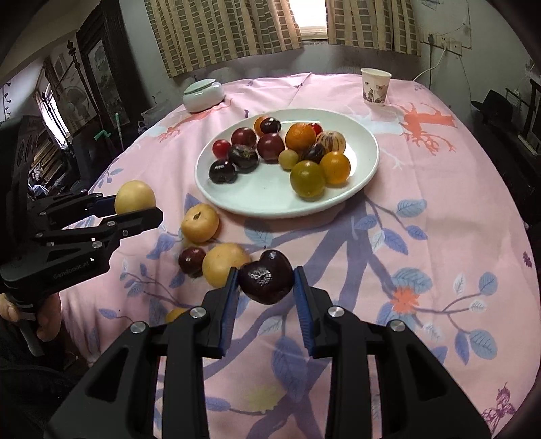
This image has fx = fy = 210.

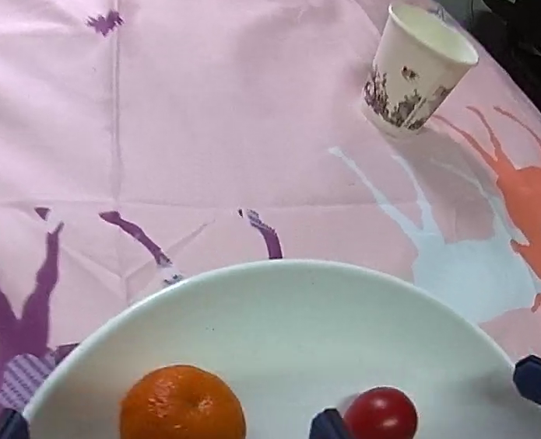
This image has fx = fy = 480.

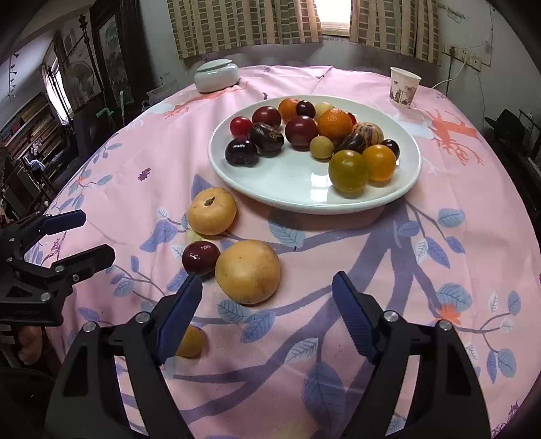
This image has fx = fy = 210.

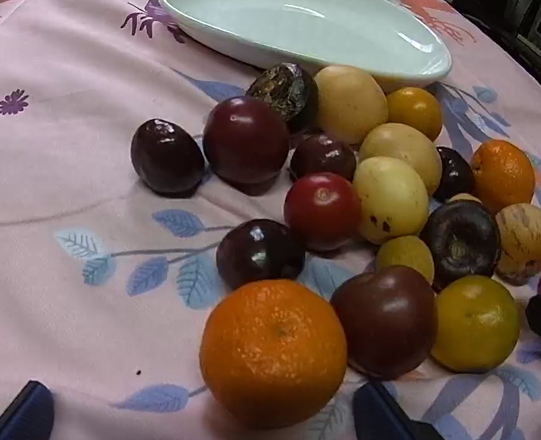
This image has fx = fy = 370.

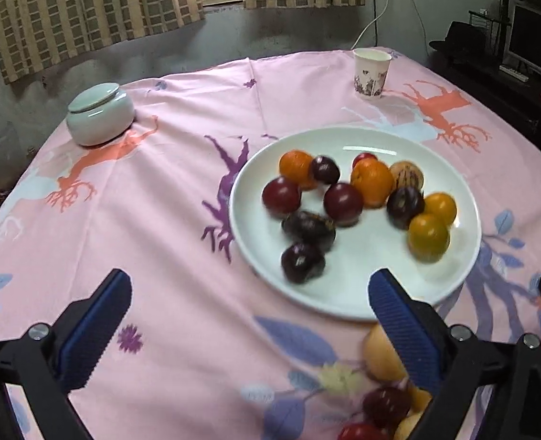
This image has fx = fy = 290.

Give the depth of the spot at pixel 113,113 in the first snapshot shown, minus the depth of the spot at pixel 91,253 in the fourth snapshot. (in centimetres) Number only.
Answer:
111.1
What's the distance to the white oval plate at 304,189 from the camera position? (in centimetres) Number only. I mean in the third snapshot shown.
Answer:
19.9
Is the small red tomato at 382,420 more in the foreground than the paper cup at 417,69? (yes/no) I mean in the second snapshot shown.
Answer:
Yes.
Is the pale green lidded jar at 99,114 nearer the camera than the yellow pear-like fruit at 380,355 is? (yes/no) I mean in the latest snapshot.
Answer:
No.
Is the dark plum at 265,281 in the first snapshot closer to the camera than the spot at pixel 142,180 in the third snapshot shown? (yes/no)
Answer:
Yes.
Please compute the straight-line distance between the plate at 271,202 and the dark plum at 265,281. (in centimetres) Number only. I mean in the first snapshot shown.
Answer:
13.6
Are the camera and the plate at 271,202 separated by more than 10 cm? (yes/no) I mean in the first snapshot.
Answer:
Yes.
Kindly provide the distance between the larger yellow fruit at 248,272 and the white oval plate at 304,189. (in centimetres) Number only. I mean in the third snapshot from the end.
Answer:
10.8
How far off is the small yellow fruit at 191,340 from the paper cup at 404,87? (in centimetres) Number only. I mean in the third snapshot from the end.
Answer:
51.8
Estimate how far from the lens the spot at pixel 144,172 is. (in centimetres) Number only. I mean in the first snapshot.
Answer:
38.0
